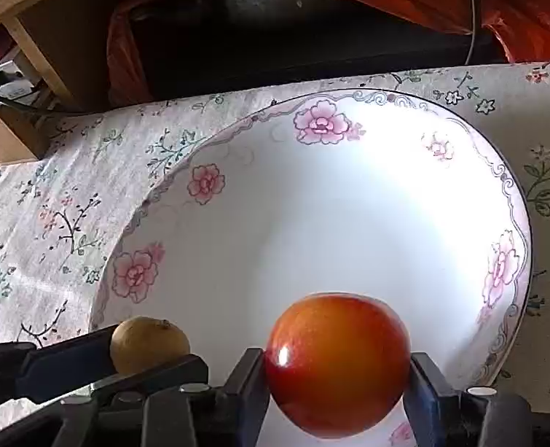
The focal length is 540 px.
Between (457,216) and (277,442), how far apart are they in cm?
10.8

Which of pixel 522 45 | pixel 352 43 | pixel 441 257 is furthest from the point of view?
pixel 352 43

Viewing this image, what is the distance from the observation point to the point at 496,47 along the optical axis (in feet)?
1.009

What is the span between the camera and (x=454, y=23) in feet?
1.032

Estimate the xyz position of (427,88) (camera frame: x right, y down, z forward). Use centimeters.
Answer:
(7.7, -6.9, 26.4)

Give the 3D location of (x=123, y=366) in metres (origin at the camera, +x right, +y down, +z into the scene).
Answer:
(-0.056, 0.051, 0.187)

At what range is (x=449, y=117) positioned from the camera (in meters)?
0.205

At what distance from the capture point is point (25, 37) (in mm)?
372

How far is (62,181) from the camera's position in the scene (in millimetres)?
373

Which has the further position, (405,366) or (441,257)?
(441,257)

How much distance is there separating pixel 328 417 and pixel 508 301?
0.070 m

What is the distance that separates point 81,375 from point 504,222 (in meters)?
0.160

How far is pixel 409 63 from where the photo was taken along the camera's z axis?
32.9cm

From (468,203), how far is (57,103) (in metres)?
0.359

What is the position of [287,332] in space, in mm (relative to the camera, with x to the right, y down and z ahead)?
(3, 26, 127)

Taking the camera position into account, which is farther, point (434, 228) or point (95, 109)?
point (95, 109)

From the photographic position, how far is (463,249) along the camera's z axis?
192mm

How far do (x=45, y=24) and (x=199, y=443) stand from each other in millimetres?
384

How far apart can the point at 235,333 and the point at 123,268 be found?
0.207ft

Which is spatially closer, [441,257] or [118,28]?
[441,257]

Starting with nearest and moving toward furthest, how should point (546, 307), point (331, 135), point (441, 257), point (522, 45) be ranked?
point (546, 307), point (441, 257), point (331, 135), point (522, 45)

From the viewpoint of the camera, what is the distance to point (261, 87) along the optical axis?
342mm

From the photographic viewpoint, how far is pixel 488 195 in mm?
184
